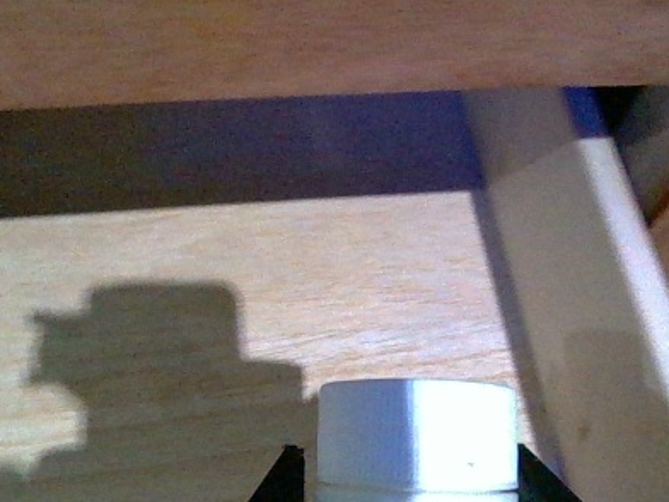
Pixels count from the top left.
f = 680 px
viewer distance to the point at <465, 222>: 0.265 meters.
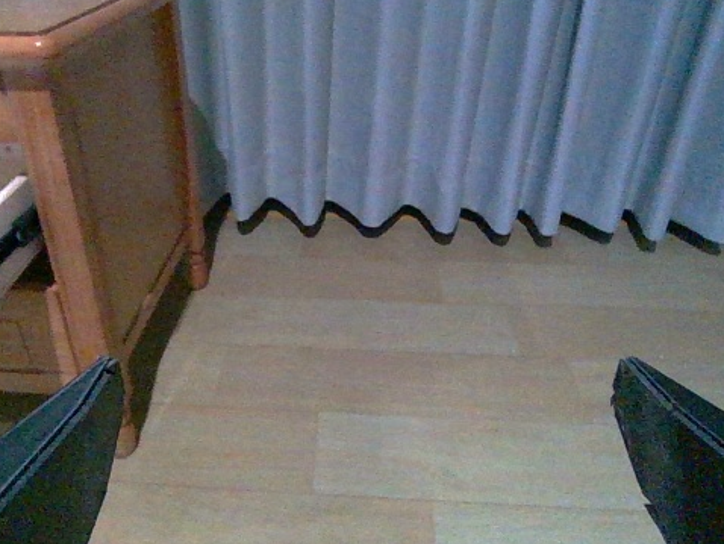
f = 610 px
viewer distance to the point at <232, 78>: 0.972 meters.
